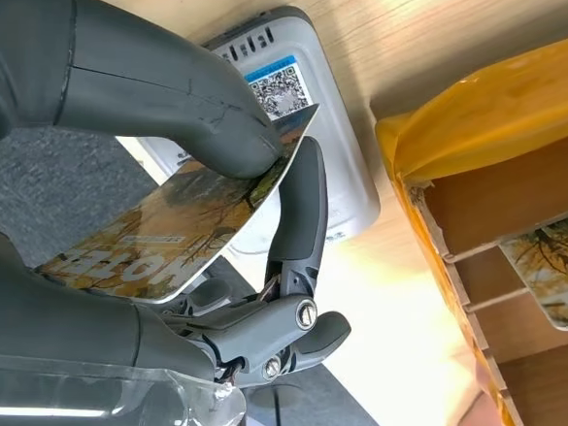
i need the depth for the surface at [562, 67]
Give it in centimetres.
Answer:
16.3 cm
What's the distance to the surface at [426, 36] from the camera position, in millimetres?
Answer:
188 mm
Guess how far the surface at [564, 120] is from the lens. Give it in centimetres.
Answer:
15.7 cm
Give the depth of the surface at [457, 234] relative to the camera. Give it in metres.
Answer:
0.177 m
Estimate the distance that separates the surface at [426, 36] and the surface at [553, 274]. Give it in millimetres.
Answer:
112 mm
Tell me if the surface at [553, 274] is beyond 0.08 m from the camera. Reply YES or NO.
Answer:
YES
